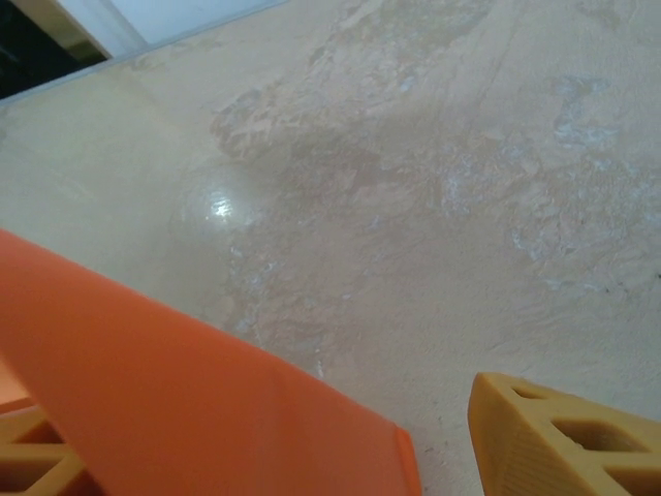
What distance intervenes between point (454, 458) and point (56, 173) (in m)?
0.465

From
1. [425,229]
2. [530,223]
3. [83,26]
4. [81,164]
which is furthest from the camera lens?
[83,26]

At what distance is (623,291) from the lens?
200 millimetres

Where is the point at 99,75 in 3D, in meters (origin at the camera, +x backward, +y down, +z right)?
(-0.493, -0.207, -0.279)

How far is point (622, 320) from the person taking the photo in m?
0.195

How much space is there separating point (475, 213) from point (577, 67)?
0.121 metres

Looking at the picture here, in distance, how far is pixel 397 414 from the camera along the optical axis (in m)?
0.214

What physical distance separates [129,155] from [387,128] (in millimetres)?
261

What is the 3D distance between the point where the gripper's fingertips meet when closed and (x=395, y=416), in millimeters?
137

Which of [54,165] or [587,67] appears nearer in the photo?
[587,67]

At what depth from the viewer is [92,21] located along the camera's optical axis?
535 mm

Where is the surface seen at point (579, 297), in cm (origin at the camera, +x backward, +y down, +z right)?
(-20.6, 2.6, 12.9)

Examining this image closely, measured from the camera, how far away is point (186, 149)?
1.217 feet

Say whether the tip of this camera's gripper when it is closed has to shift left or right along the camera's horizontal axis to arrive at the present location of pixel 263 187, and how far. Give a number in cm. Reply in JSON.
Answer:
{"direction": "left", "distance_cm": 5.1}

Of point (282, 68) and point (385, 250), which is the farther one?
point (282, 68)

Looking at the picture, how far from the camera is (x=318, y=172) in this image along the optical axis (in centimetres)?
30.3

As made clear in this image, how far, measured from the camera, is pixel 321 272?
0.874 feet

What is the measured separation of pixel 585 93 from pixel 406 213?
133 mm

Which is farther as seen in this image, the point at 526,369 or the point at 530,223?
the point at 530,223

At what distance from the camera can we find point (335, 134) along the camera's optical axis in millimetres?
312

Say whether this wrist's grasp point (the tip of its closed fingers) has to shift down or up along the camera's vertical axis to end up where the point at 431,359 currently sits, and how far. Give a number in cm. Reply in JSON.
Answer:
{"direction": "down", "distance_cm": 2.8}

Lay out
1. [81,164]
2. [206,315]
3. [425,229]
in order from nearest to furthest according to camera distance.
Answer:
[425,229]
[206,315]
[81,164]

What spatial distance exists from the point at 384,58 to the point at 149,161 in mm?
234

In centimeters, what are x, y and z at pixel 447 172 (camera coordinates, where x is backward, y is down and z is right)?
(-26.4, -4.8, 7.8)

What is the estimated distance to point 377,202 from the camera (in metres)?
0.273

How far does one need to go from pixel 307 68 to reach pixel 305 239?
168mm

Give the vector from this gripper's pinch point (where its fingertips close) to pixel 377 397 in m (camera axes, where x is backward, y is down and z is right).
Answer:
(-0.128, 0.049, 0.026)
